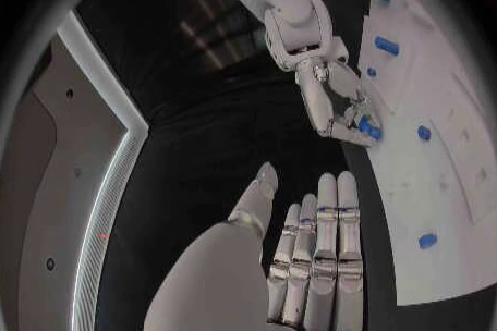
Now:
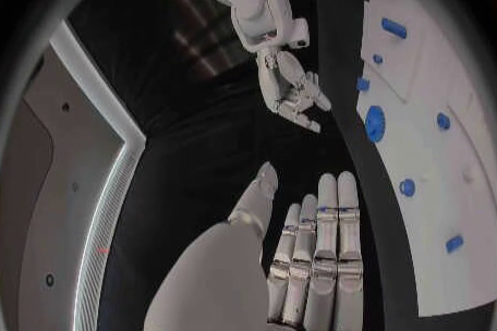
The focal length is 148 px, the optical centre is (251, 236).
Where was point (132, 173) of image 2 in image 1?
[134, 161]
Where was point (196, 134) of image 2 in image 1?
[198, 126]
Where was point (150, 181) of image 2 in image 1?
[152, 170]
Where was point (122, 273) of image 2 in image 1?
[122, 259]
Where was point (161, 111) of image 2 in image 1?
[164, 101]
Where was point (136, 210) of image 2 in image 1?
[137, 198]
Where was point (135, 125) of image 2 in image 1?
[138, 114]
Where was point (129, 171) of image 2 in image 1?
[131, 158]
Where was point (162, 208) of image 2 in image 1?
[163, 197]
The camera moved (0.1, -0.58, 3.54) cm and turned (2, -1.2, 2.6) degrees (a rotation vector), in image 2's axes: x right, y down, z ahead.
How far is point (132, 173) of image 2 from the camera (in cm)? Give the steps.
Match in image 1: (134, 161)
Lens distortion: too large to triangulate
Estimated depth ≈ 105.4 cm
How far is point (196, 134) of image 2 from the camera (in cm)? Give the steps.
Match in image 1: (198, 126)
Lens distortion: too large to triangulate
Estimated depth ≈ 101.0 cm
